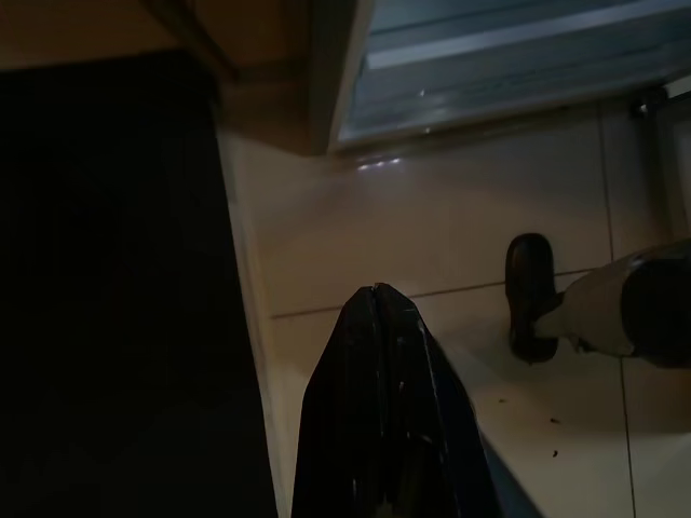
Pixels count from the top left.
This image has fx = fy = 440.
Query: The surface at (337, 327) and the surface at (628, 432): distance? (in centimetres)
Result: About 81.5cm
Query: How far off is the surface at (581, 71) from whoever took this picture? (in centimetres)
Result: About 54.9cm
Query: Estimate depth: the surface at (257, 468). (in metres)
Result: About 0.657m
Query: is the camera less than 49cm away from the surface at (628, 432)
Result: No
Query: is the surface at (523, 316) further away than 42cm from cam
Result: Yes
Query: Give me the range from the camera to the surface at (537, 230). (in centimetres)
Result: About 69.0cm
